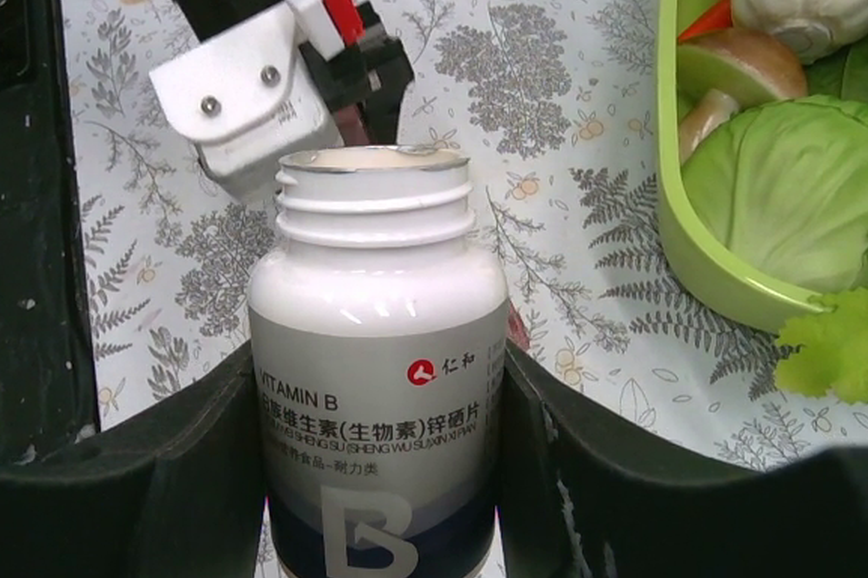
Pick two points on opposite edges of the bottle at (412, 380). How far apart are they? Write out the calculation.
Real size: about 4.5 cm
Edge pixels: (257, 380), (501, 380)
Apparent size = 501 - 257 = 244 px
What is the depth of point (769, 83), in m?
0.28
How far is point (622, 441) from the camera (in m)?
0.08
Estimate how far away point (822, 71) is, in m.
0.31
